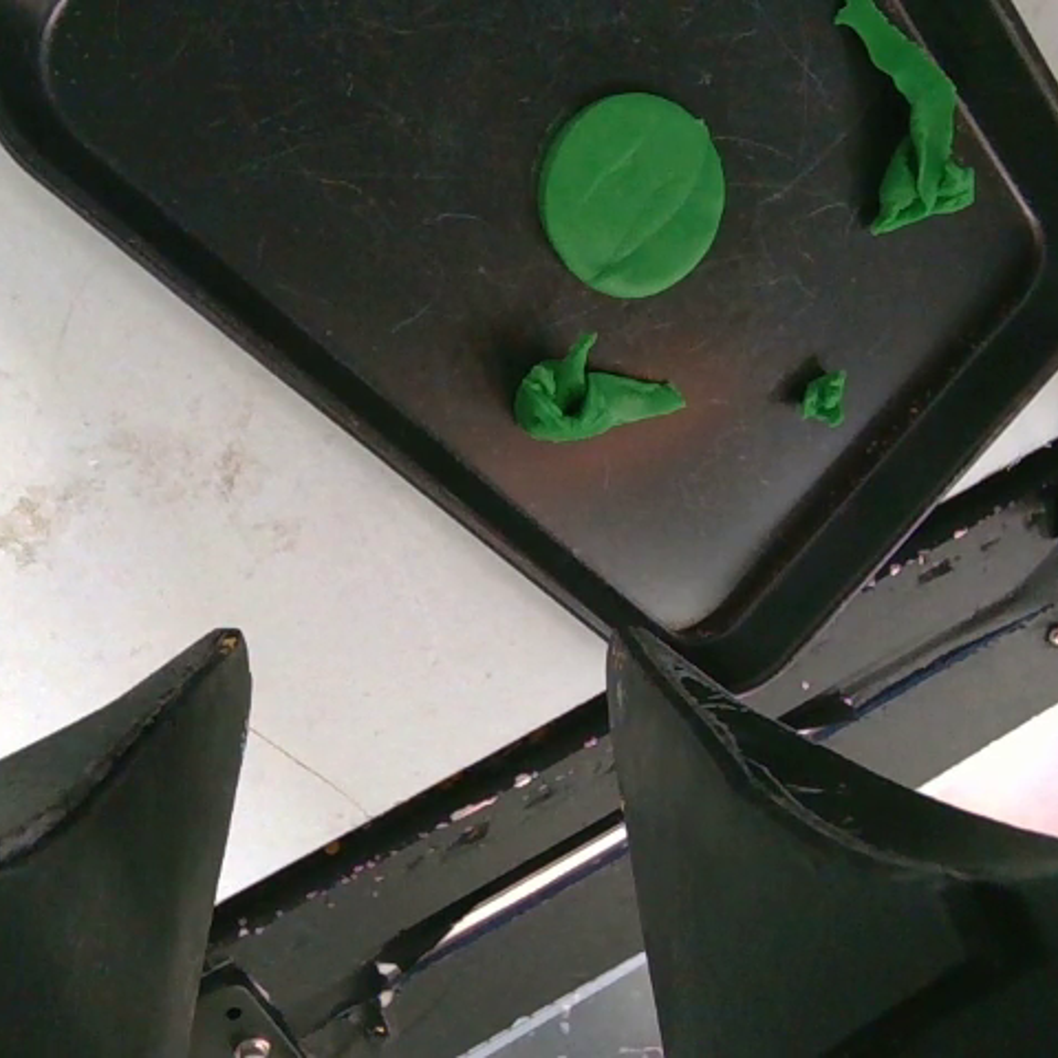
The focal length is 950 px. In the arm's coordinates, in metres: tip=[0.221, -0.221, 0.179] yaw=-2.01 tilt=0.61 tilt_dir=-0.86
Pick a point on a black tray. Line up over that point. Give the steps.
Black tray: at (294, 142)
Spot straight below the gripper: (286, 416)
Gap right in the image ≈ 0.006 m
Gap up in the image ≈ 0.083 m
Image right, in the arm's axes = (cos(yaw), sin(yaw)) = (cos(-2.01), sin(-2.01)) = (-0.425, -0.905)
Image up, in the arm's axes = (-sin(yaw), cos(yaw)) = (0.905, -0.425)
Move = gap right * image right + gap up * image up = 0.006 * (-0.425, -0.905) + 0.083 * (0.905, -0.425) = (0.073, -0.041) m
Goal = tip + move = (0.221, -0.221) + (0.073, -0.041) = (0.294, -0.262) m
Length of the move = sqrt(0.073^2 + (-0.041)^2) = 0.084 m
Already lined up (within 0.02 m)? 0.084 >= 0.02, so no
